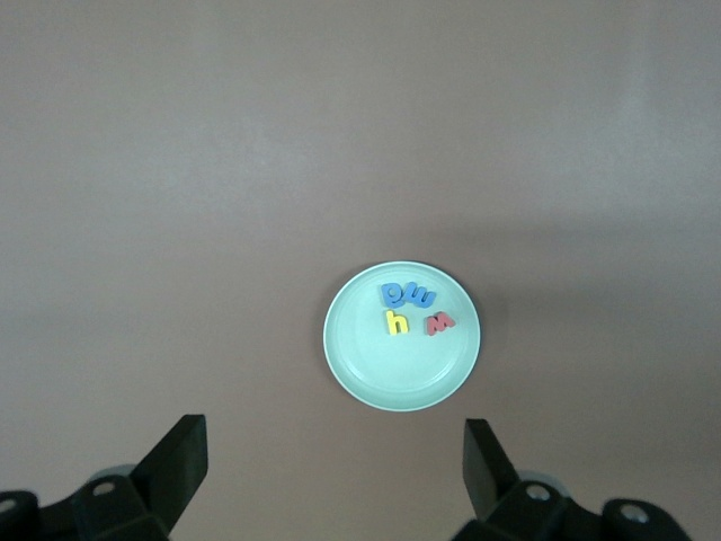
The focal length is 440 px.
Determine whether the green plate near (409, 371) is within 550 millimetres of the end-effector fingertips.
yes

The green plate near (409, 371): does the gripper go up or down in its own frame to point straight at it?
down

